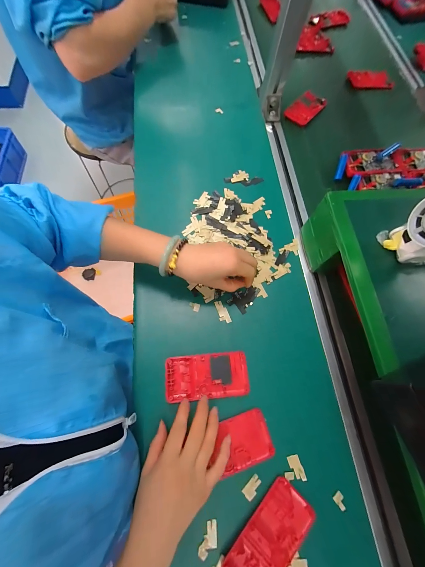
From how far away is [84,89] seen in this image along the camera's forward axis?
62.3 cm

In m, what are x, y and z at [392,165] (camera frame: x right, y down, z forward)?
(0.389, -0.254, 0.492)

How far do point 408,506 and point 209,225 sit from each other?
0.508 metres

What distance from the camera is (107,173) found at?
127.6 centimetres

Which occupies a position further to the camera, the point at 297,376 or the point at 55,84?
the point at 55,84

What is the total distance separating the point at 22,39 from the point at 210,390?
2.718 feet

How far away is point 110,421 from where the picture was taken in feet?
0.760

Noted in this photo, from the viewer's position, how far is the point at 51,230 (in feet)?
0.985

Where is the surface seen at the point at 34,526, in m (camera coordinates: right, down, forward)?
(-0.125, 0.171, 0.160)

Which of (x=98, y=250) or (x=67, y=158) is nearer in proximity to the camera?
(x=98, y=250)

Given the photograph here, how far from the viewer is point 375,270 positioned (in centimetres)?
33.3

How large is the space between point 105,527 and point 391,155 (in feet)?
2.477

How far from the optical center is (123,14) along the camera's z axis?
49.9 centimetres

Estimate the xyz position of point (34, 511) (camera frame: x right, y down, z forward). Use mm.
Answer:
(-125, 161, 160)

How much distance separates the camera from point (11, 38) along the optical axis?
1.742ft

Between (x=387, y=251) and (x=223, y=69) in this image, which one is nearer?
(x=387, y=251)

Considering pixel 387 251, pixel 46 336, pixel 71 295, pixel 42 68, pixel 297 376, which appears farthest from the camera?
pixel 42 68

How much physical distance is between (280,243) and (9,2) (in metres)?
0.694

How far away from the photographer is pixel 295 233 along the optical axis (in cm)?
43.8

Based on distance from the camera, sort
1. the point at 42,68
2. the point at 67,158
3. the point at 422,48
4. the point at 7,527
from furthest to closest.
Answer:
the point at 67,158 > the point at 422,48 > the point at 42,68 > the point at 7,527

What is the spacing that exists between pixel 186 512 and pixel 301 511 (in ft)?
0.512

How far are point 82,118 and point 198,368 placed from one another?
79.1 centimetres

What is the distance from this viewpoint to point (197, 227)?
433 mm
